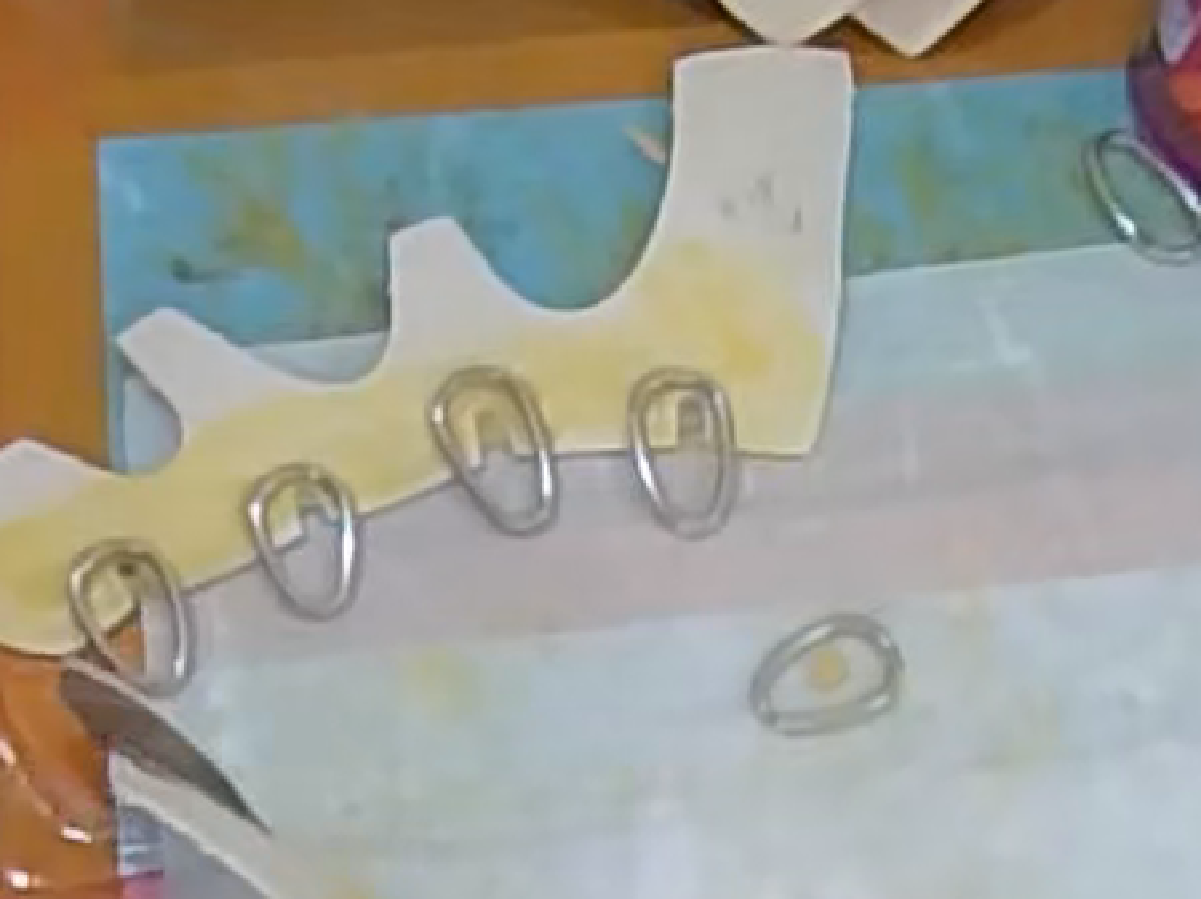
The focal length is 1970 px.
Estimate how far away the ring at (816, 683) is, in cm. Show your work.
Edge pixels: (750, 676), (905, 676)
Physical size ≈ 2.8 cm
Apparent size = 905 − 750 = 155 px
Depth = focal length × physical size / apparent size = 1970 × 2.8 / 155 = 35.6 cm
